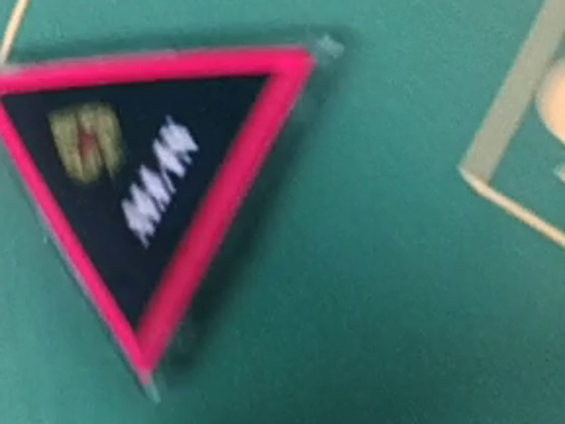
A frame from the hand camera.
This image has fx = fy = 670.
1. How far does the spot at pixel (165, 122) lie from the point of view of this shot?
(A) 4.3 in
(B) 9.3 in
A
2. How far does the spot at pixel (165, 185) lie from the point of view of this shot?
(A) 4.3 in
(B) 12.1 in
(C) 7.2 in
A
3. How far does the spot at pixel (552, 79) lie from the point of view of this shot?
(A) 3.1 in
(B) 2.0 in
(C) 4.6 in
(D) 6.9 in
C
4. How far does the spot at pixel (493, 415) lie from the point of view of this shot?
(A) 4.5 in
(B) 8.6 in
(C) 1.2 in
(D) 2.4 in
A
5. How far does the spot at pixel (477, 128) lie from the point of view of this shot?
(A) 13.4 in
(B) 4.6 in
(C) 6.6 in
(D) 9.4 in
B
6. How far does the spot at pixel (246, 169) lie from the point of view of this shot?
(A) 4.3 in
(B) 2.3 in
A
